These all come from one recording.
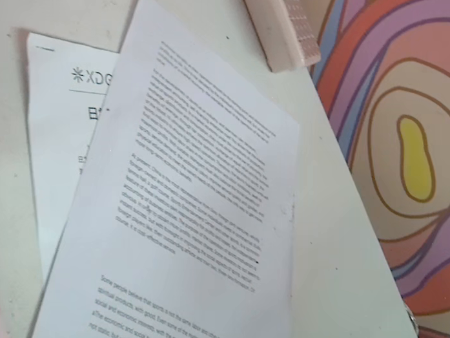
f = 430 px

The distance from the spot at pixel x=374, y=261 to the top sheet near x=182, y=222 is 28.6 centimetres.
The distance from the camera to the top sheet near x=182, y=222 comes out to 32.4 centimetres.
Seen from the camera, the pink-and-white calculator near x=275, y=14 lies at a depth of 41.4 centimetres.
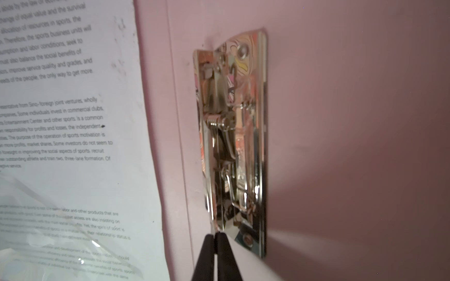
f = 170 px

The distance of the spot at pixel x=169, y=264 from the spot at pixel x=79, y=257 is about 8.3 centimetres.
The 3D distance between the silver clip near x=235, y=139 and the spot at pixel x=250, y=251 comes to 6.3 centimetres.
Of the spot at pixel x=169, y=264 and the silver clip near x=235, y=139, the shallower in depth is the silver clip near x=235, y=139.
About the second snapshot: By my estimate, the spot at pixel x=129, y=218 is 12.1 centimetres from the camera.
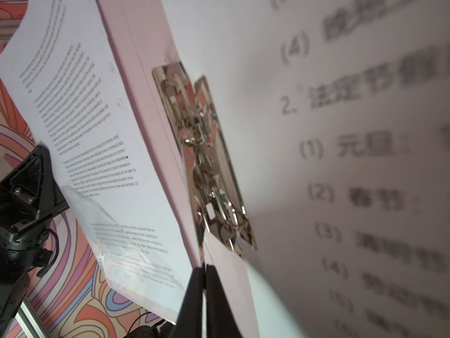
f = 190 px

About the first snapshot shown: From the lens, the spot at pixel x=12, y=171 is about 22.4 centimetres away.
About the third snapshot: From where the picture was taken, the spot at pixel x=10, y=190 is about 21.7 centimetres away.
